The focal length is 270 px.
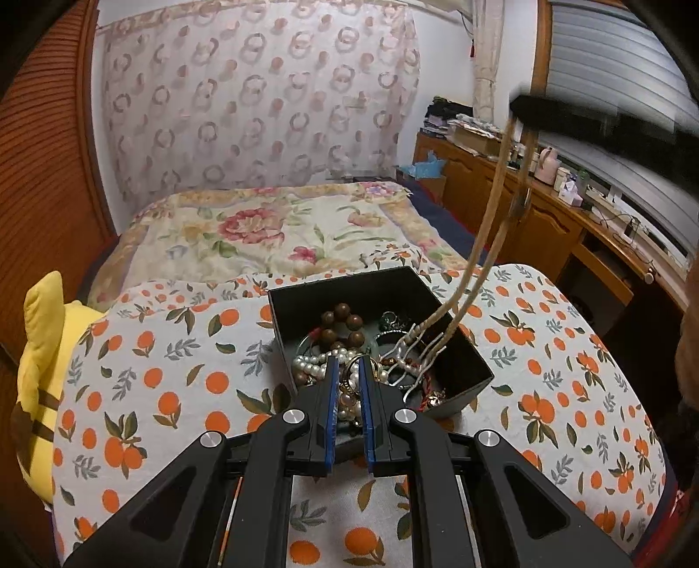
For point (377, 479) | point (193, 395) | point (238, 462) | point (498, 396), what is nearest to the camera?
point (238, 462)

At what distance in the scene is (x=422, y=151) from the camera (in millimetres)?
1915

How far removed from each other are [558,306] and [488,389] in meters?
0.227

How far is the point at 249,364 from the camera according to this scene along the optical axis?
0.216 metres

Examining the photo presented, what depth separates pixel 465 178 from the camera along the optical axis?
1560 millimetres

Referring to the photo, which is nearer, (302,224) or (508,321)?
(508,321)

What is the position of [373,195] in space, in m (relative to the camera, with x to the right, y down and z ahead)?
(0.114, -0.489, 1.230)

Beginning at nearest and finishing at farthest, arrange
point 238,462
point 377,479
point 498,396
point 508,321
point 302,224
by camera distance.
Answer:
point 238,462, point 377,479, point 498,396, point 508,321, point 302,224

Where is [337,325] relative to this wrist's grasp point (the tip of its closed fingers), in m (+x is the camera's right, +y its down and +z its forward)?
(-0.010, -0.011, 0.097)

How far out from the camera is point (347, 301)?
0.234m

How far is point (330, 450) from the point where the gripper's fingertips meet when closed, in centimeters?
6.2

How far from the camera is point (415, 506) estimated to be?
0.051 m

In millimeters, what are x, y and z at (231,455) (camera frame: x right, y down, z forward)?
(-35, 47, 64)

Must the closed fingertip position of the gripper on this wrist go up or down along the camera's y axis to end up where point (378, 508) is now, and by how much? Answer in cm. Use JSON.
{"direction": "down", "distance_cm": 10.8}

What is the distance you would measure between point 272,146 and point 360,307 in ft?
6.089

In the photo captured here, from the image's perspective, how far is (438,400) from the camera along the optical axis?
0.201m

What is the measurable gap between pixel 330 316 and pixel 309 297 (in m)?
0.024

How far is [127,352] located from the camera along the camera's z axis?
0.198m

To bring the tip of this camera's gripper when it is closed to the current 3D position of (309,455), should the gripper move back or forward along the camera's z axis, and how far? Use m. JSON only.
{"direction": "back", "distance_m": 0.064}

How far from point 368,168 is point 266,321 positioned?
2023 millimetres

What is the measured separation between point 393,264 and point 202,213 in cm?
84.4

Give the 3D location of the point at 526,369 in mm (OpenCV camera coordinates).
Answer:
(188, 77, 234)

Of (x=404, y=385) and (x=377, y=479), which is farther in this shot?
(x=404, y=385)

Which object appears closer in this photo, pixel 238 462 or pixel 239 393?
pixel 238 462

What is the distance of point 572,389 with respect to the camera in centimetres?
21.5

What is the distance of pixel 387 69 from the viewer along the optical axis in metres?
1.425

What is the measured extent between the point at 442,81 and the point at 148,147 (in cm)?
230.3
